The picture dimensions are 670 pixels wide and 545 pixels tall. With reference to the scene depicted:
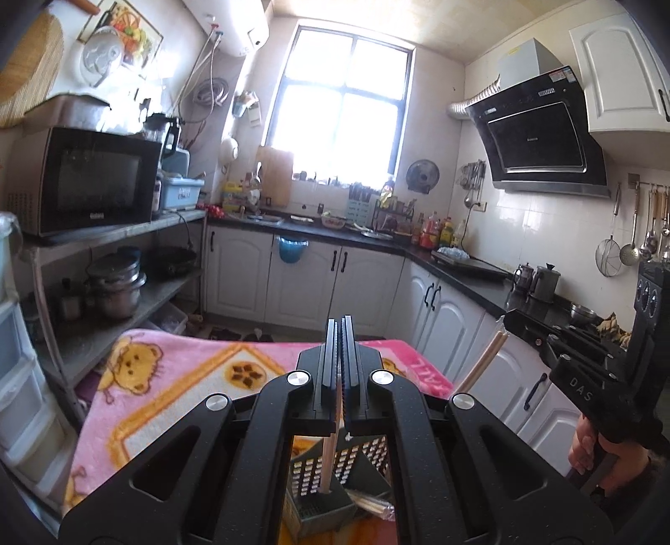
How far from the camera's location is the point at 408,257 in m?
1.545

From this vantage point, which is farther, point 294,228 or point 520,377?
point 294,228

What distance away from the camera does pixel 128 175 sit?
516mm

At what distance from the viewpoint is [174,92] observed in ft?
3.565

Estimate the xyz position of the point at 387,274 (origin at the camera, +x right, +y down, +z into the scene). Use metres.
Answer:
(0.335, 0.044, 1.608)

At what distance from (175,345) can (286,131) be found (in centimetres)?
193.3

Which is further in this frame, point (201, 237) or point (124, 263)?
point (201, 237)

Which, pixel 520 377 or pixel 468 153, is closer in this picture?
pixel 520 377

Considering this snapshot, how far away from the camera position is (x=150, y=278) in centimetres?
107.0

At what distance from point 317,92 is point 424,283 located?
1804 millimetres

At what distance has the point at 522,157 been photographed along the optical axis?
41.67 inches

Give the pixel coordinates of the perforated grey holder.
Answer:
[318,499]

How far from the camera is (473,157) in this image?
5.777 ft

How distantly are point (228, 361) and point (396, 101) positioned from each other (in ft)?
7.726

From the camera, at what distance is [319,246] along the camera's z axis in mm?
1514

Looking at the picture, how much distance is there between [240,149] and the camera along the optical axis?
179.4cm

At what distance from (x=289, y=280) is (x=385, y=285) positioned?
0.601m

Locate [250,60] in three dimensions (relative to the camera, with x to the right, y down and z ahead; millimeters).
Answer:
(-659, -1619, 1466)
